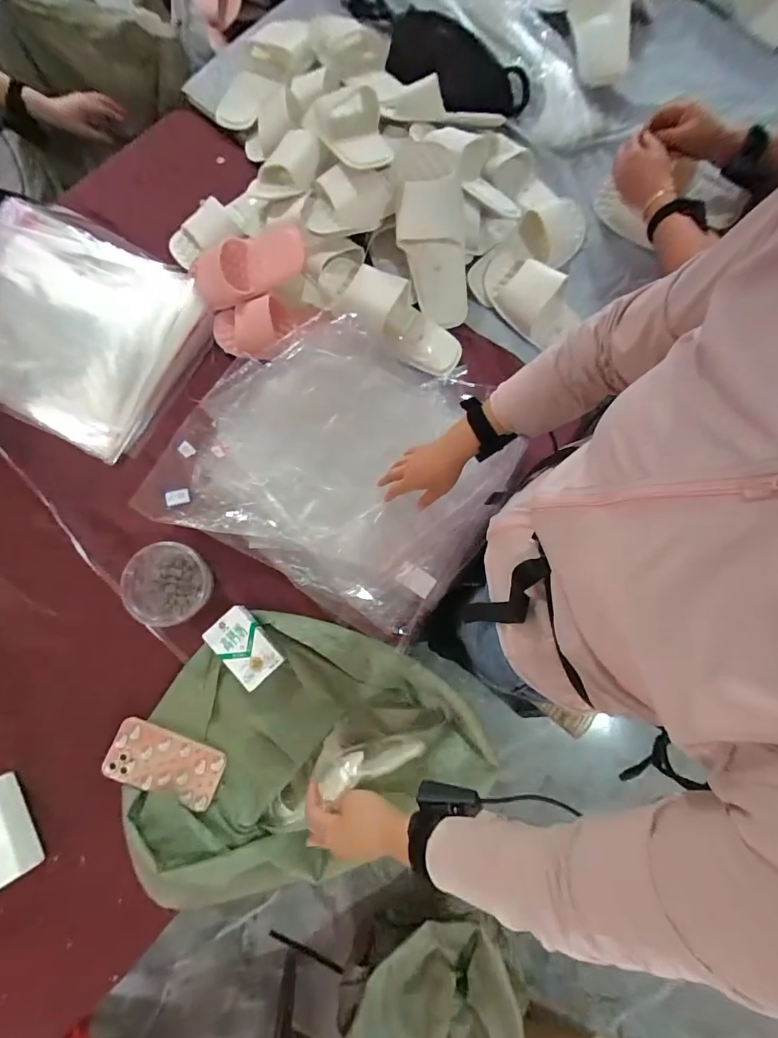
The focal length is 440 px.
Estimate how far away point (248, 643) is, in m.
0.639
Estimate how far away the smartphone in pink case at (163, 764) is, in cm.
63.6
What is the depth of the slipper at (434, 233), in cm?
75.0
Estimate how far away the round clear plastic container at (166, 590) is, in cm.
64.9
